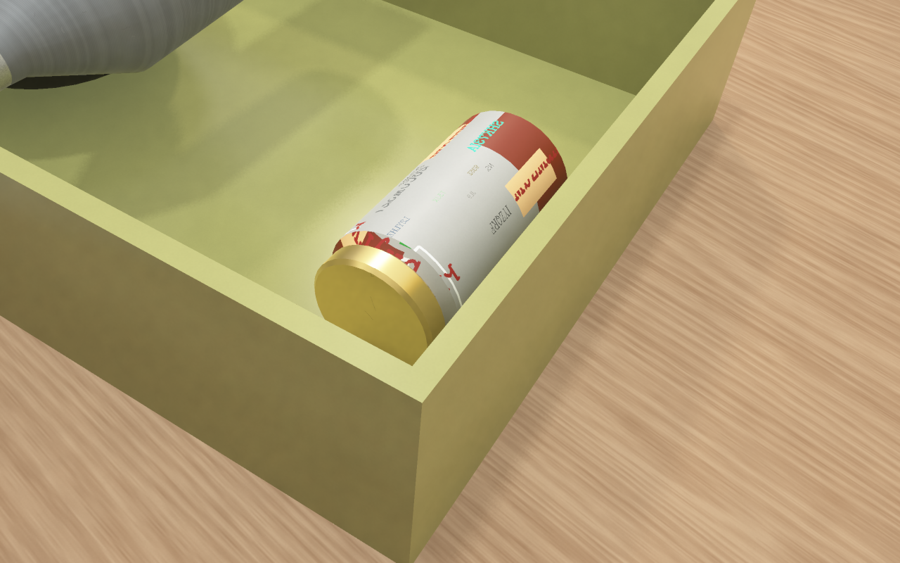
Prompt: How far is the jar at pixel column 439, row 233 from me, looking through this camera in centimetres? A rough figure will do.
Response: around 39 centimeters

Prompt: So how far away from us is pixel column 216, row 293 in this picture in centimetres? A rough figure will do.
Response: around 29 centimeters

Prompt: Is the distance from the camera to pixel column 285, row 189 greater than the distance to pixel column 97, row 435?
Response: yep

